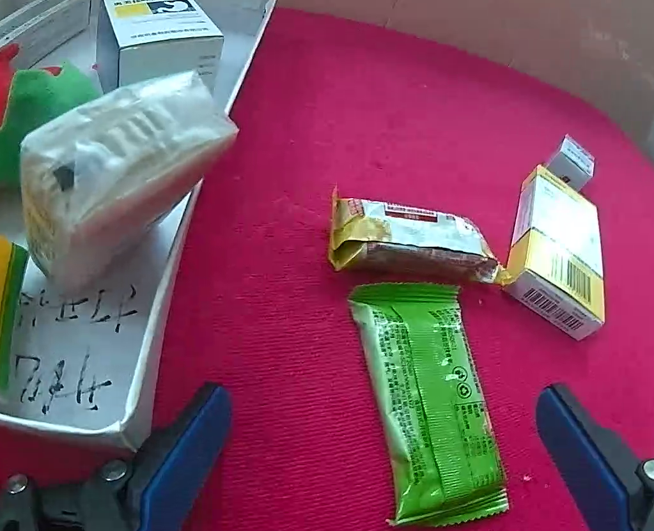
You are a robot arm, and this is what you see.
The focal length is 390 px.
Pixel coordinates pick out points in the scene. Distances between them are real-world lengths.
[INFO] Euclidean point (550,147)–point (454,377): 28.8 cm
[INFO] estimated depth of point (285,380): 12.9 cm
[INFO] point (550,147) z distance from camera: 31.6 cm
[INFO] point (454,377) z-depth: 13.6 cm
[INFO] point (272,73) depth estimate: 24.5 cm
